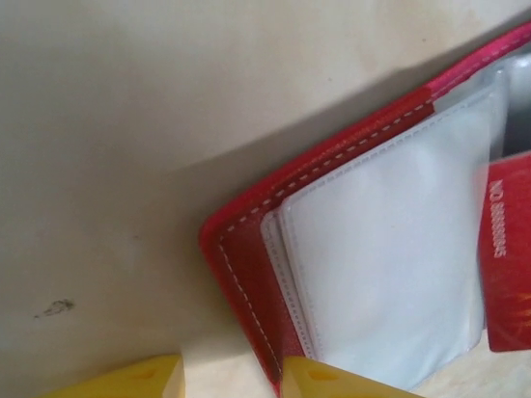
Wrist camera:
The forward offset of the card @ (512, 251) from the gripper's fingertips along the gripper's axis is 2.1 centimetres.
Pointing the TCP at the card @ (512, 251) means moving it in the image up.
For the fingers to line up with the card @ (512, 251), the hand should shift 7.6 centimetres right.
